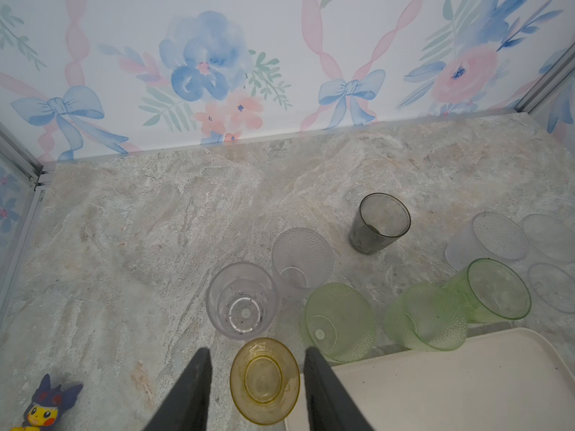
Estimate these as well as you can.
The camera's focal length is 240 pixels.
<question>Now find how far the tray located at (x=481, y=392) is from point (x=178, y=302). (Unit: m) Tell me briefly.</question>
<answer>From point (x=178, y=302) to the tray located at (x=481, y=392) it is 0.425 m.</answer>
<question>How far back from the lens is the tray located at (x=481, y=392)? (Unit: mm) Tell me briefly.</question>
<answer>The tray located at (x=481, y=392) has a depth from the camera of 341 mm.</answer>
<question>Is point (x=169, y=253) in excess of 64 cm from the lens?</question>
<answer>no</answer>
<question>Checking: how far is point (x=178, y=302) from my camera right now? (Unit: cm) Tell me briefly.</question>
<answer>Looking through the camera, point (x=178, y=302) is about 34.8 cm away.</answer>
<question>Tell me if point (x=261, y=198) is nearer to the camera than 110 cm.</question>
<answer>yes</answer>
